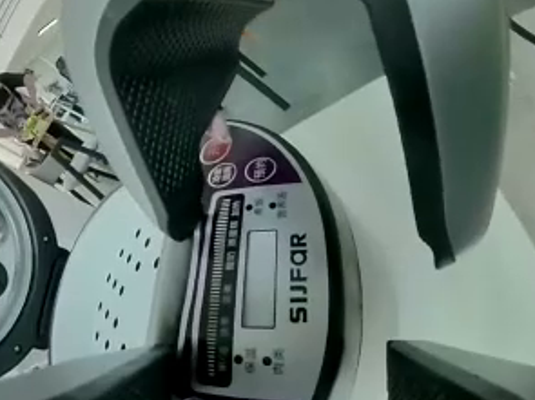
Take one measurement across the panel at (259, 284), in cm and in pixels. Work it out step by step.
Actual span ≈ 3.9 cm
Endpoints: (257, 328), (263, 231)
Apparent span = √((263 - 257)² + (328 - 231)²) = 97 px
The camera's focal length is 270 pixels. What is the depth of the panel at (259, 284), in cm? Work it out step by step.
Distance = focal length · actual span / apparent span = 270 · 3.9 / 97 = 10.9 cm
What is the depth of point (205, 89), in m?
0.123
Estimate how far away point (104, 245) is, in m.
0.289
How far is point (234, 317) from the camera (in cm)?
10.0
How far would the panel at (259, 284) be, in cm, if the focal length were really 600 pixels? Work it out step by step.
Distance = focal length · actual span / apparent span = 600 · 3.9 / 97 = 24.1 cm
